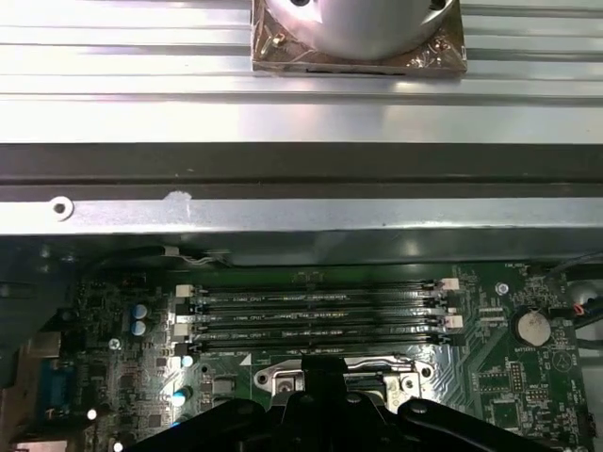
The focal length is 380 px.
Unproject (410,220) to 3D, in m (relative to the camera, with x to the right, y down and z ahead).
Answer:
(0.023, -0.002, 0.078)

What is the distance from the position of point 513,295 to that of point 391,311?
0.261ft

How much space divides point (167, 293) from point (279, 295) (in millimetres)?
66

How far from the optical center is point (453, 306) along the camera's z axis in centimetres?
20.9

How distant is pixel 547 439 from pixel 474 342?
0.221ft

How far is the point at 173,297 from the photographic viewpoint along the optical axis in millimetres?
218

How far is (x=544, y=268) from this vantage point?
0.231 m

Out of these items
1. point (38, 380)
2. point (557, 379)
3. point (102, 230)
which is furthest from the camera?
point (557, 379)

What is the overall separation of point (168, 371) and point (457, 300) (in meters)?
0.168

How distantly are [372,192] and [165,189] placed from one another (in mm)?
42

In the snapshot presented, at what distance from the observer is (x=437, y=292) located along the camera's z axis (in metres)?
0.216

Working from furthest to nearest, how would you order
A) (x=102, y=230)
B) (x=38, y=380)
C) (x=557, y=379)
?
(x=557, y=379) > (x=38, y=380) > (x=102, y=230)

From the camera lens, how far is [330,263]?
0.721 feet

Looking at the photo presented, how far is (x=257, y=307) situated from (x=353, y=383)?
2.73 inches

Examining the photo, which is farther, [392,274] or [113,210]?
[392,274]

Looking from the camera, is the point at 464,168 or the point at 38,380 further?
the point at 38,380

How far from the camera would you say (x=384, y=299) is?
0.222 metres

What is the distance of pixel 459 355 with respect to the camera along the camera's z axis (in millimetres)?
221

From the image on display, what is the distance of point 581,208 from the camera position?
3.18 inches

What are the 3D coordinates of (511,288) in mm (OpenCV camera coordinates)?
(131, 36, 231)

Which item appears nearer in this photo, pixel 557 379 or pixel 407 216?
pixel 407 216

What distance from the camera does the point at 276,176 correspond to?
0.077 m

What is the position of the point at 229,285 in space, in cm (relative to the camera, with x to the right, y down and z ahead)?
(-4.1, 3.2, 22.0)
